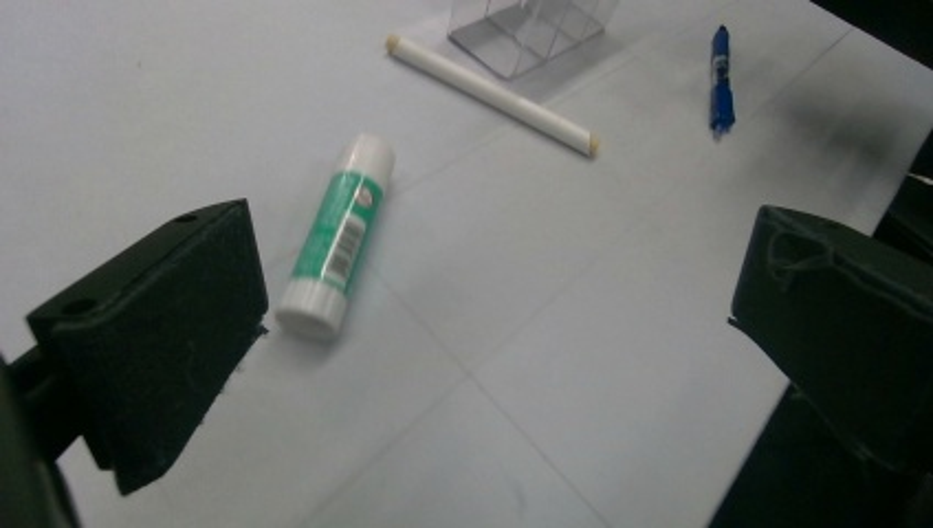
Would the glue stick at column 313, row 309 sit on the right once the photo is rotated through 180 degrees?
yes
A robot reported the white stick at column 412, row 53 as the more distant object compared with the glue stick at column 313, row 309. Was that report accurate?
yes
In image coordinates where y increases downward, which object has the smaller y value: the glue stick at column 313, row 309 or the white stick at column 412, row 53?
the white stick
